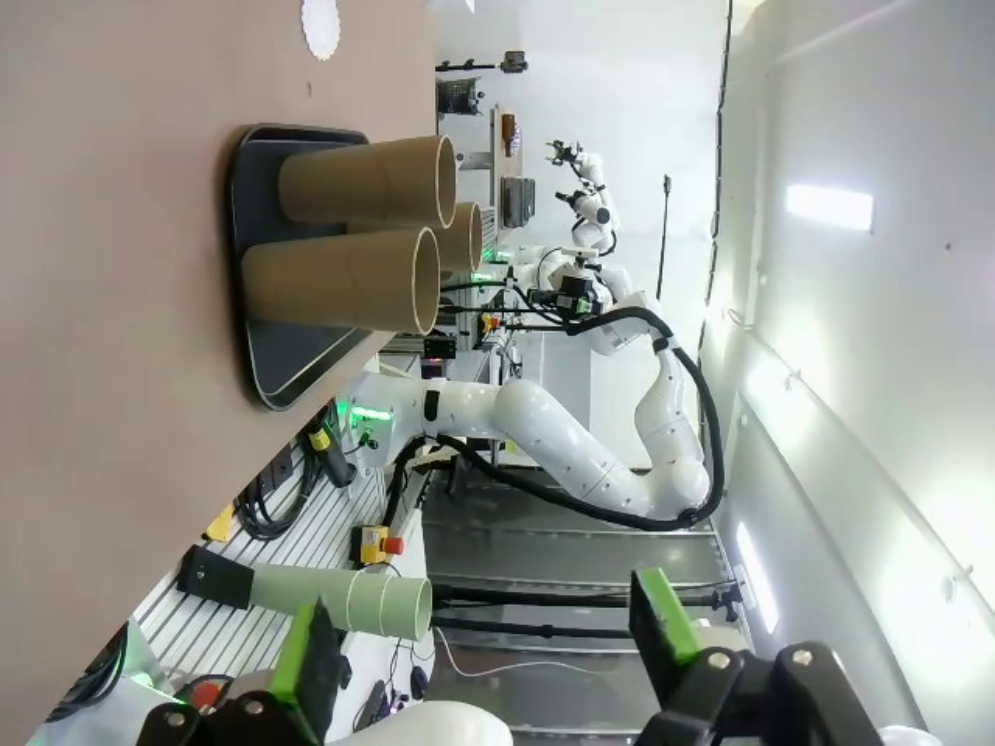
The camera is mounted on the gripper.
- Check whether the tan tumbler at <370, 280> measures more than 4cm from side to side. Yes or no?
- yes
